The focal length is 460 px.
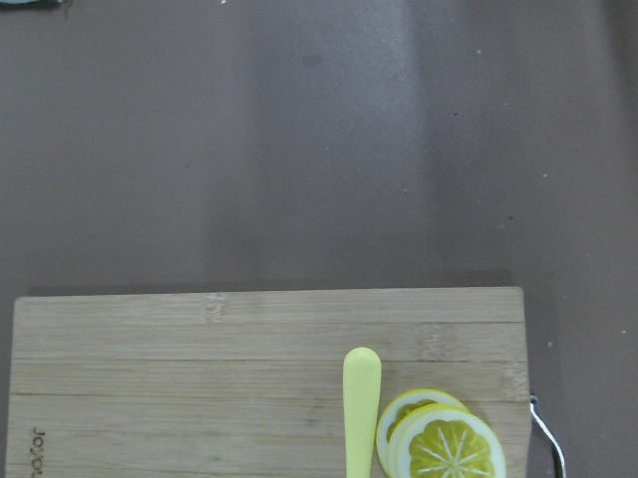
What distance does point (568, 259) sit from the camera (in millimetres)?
279

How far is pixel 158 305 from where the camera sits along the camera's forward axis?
29.0cm

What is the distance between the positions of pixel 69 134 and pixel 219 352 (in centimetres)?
19.5

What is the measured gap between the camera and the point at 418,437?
248 mm

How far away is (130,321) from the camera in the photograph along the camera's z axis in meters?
0.29

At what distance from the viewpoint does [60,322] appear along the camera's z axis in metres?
0.30

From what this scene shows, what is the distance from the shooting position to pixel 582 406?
0.884ft

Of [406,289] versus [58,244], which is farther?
[58,244]

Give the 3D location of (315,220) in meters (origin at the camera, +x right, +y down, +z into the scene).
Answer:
(-0.002, -0.011, 0.302)

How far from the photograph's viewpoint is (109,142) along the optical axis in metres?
0.33

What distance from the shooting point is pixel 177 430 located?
0.28 m

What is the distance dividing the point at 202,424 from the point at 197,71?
236 millimetres

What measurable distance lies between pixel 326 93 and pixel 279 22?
0.06 m

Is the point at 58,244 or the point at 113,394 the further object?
the point at 58,244

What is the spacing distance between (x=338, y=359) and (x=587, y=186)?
0.18 meters

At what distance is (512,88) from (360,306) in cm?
17.0

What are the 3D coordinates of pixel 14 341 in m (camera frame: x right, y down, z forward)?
(-0.199, 0.068, 0.298)

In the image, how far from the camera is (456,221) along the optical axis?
290 millimetres

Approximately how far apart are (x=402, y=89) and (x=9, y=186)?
0.950 ft

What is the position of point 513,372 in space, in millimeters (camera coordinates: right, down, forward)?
(110, 77, 260)

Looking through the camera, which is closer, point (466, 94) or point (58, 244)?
point (466, 94)
